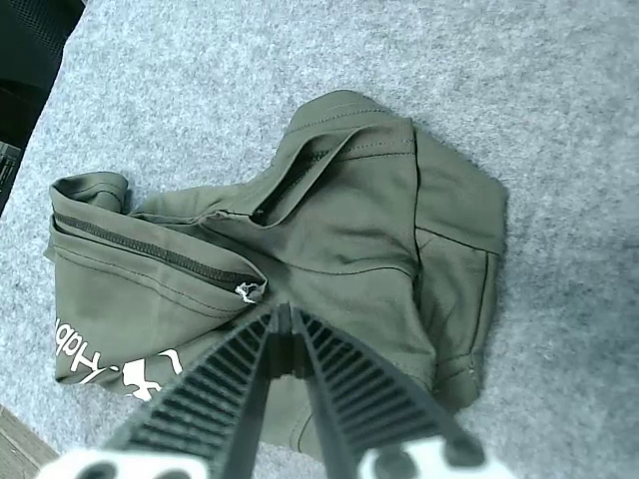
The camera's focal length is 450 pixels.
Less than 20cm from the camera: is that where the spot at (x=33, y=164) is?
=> No
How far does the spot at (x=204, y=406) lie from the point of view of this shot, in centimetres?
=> ~9.0cm
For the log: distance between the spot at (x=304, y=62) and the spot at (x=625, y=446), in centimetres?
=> ~25.6cm
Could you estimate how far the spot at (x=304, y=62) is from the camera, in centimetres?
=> ~27.9cm
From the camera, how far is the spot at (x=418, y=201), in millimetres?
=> ~225mm
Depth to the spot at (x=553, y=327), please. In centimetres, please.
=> ~20.4cm
